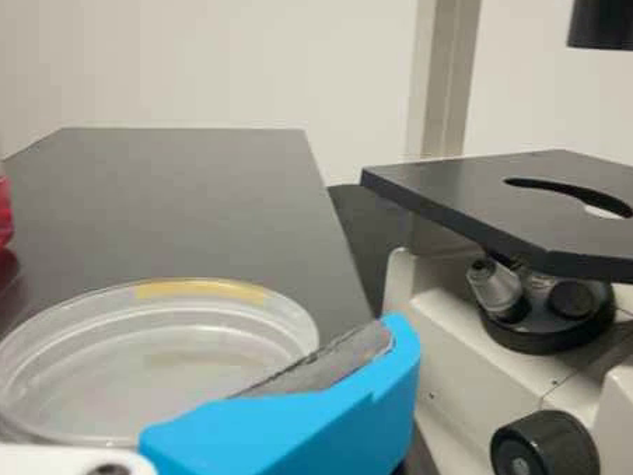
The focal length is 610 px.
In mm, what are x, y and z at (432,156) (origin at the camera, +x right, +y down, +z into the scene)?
(85, -60, 450)

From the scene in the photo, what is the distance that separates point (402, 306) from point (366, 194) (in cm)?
55.0

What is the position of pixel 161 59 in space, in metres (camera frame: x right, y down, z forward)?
(-0.262, -0.302, 1.056)

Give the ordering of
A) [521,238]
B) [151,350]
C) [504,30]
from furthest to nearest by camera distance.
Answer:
[504,30]
[521,238]
[151,350]

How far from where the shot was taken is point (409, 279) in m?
0.413

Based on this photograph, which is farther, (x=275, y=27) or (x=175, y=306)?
(x=275, y=27)

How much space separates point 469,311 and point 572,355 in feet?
0.239

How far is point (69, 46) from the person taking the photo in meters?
1.042

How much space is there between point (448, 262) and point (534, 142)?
76.5 centimetres

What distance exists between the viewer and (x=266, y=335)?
8.17 inches

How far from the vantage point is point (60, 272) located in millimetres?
286

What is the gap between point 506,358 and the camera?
13.44 inches

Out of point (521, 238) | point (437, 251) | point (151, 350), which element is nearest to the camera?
point (151, 350)

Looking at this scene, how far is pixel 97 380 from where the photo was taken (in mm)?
190

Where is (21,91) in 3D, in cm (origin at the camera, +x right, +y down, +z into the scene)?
(-50.0, -24.7, 106.6)

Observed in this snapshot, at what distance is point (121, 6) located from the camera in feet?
3.355

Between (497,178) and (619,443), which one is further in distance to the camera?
(497,178)

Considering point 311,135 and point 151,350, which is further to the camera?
point 311,135

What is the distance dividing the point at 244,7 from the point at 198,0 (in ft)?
0.248

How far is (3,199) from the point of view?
30.3 cm

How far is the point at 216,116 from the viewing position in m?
1.095

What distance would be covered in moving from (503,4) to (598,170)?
709 mm

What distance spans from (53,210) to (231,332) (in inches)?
8.22
